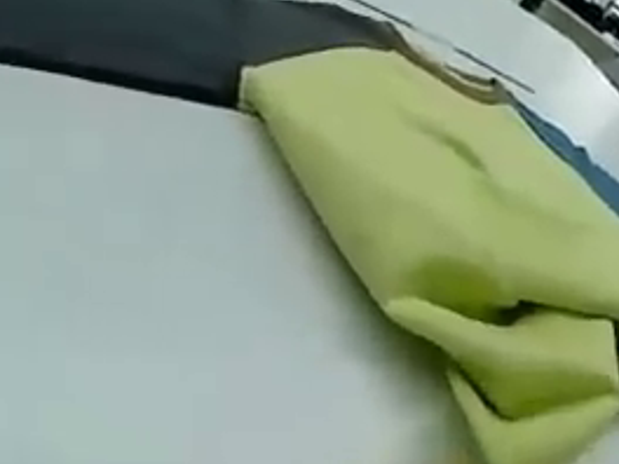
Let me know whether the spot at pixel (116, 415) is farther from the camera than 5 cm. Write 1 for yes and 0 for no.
1
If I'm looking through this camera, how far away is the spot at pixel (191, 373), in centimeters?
approximately 13 cm
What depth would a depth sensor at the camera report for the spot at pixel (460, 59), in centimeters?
approximately 43 cm
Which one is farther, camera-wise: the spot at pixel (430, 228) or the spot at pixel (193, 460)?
the spot at pixel (430, 228)
